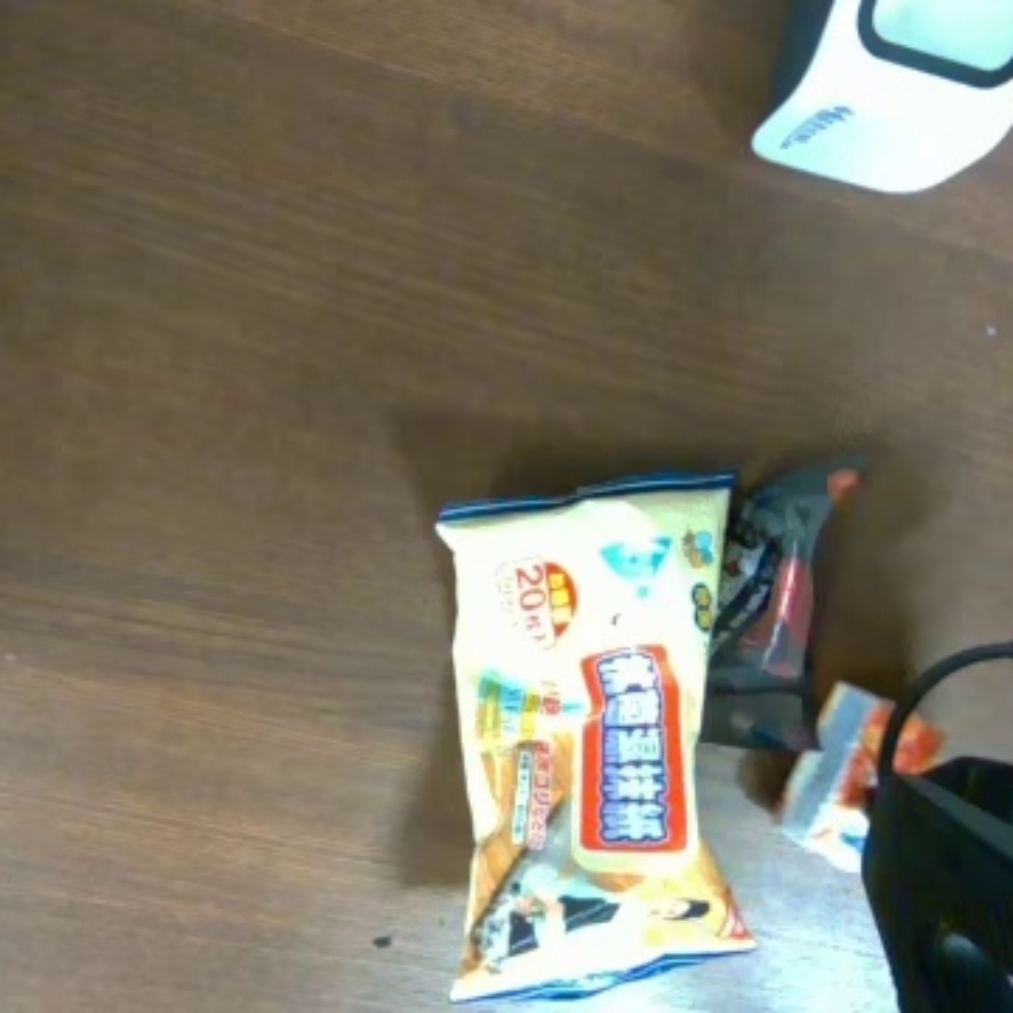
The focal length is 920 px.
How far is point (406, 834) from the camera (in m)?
0.409
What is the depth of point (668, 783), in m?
0.361
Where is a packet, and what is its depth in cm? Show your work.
Position in the image: (763, 693)
Edges: (750, 746), (799, 472)
Size in the image = sqrt((799 - 750)**2 + (746 - 472)**2) = 278 px
Actual size ~ 12.4 cm
Distance = focal length * actual size / size in the image = 920 * 12.4 / 278 = 41.0 cm
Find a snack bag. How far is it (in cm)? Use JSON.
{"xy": [600, 904], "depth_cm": 35.8}
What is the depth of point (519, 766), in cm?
37.8
